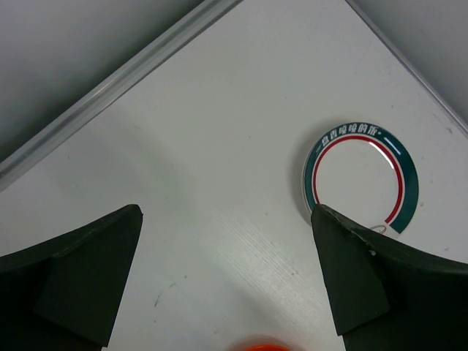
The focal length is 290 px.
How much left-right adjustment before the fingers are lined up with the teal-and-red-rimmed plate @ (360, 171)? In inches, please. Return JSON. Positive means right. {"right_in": 8.1}
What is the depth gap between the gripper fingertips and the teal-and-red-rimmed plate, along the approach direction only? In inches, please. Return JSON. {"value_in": 8.6}
